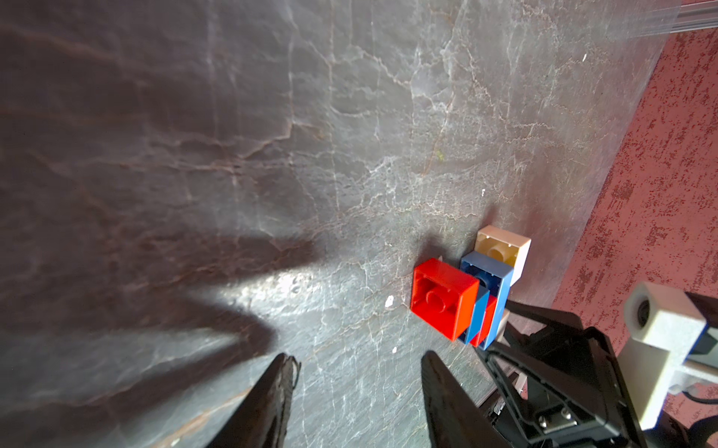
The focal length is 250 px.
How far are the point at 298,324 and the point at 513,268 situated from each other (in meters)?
0.16

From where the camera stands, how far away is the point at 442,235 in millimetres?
165

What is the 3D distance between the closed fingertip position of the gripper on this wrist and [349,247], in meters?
0.04

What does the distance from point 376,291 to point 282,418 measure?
0.07 m

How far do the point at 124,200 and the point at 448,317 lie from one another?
0.486ft

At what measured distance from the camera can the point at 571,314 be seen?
0.771 ft

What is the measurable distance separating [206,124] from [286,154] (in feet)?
0.08

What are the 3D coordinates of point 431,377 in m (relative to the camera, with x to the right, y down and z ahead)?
(0.025, 0.047, 0.082)

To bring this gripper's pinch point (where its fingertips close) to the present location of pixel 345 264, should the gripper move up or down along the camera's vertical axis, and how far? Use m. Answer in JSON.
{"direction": "up", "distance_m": 0.033}

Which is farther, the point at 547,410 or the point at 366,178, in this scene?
the point at 547,410

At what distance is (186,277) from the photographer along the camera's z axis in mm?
75

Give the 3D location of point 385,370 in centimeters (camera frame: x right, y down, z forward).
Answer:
(2.0, 9.3, 17.1)

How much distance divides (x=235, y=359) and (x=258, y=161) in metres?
0.07

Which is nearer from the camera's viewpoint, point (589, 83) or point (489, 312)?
point (489, 312)

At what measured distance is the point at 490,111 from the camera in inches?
6.20

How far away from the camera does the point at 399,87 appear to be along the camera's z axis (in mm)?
104

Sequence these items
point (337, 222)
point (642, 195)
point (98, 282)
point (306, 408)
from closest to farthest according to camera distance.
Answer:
point (98, 282), point (337, 222), point (306, 408), point (642, 195)

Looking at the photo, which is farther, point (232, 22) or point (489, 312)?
point (489, 312)

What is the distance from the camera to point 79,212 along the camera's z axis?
0.06m

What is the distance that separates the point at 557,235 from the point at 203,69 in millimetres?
502

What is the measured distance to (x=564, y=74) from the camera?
8.56 inches

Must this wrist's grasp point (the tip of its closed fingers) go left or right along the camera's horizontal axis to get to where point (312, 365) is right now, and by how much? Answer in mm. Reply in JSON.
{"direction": "left", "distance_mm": 21}

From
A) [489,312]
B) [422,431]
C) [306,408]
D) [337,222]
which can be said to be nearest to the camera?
[337,222]

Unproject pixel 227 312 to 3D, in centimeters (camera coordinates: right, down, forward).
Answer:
(-4.4, 2.9, 8.6)

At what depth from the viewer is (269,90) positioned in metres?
0.07

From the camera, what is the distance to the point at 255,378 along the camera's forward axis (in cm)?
10.2

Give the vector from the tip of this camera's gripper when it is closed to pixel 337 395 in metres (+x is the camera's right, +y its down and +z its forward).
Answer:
(-0.011, 0.041, 0.048)
